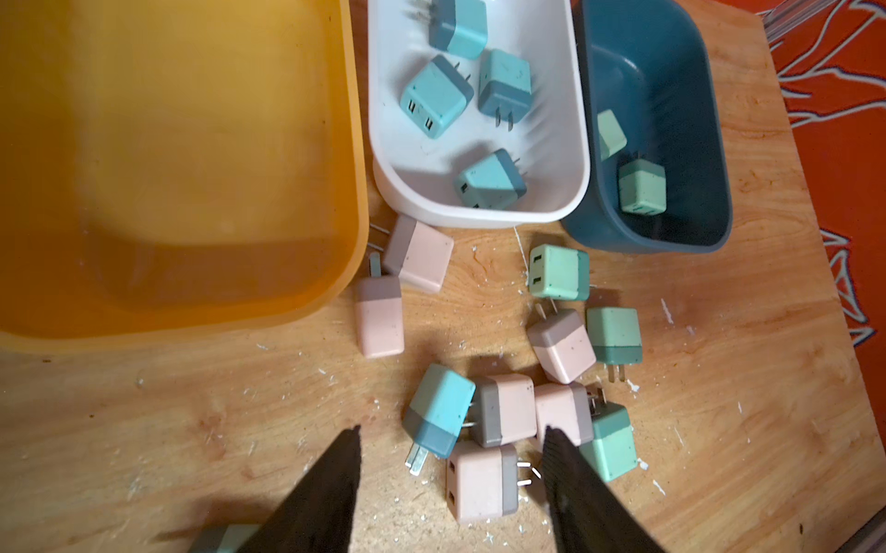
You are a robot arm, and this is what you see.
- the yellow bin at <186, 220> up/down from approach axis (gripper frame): Up by 1.0 in
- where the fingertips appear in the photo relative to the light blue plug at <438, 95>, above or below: Below
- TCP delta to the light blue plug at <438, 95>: Left by 0.3 in, then up by 3.6 in, then forward by 8.1 in
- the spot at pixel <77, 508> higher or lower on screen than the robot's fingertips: Lower
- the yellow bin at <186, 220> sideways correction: Left by 6.4 in
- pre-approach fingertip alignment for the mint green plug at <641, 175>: Right by 7.5 in, then up by 1.0 in
